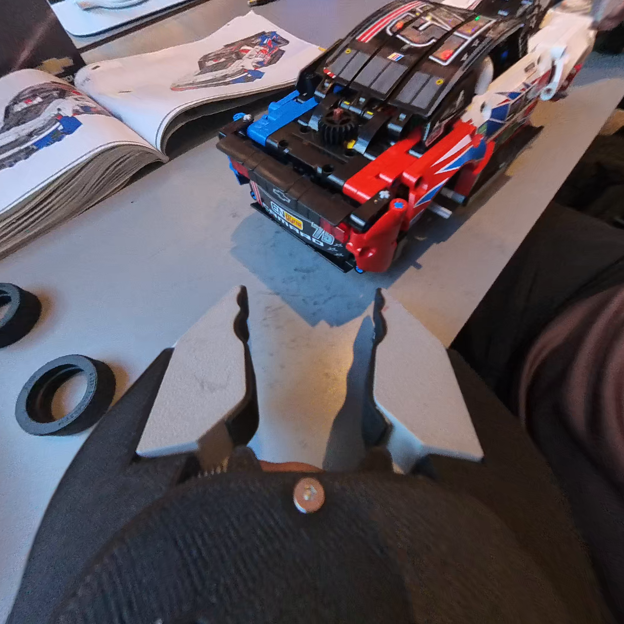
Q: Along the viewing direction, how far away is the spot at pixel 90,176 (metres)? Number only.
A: 0.212
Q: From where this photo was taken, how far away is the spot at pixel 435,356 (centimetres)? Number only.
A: 8.7
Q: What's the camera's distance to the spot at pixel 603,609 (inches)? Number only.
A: 5.6
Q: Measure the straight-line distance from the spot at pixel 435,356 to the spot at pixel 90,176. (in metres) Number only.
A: 0.282
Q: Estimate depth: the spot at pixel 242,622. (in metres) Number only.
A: 0.037
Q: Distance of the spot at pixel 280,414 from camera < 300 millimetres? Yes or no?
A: Yes.
